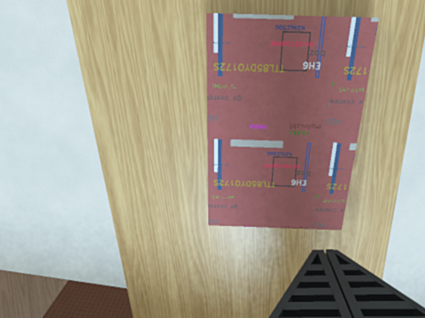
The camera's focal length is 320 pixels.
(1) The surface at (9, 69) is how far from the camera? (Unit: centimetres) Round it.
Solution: 29cm
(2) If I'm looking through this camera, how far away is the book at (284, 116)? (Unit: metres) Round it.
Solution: 0.26m
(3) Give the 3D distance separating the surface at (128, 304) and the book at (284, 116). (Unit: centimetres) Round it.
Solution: 62cm
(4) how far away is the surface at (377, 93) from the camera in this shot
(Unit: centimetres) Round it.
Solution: 26cm
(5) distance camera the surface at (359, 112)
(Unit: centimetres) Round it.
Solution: 26cm
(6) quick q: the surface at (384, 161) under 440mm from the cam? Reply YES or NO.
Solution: YES
